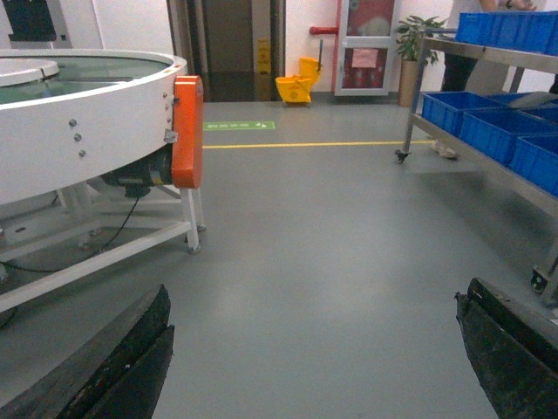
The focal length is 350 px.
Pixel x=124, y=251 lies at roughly 147 centimeters from the camera.
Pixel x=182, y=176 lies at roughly 136 centimeters from the camera.
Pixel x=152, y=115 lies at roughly 122 centimeters from the camera.
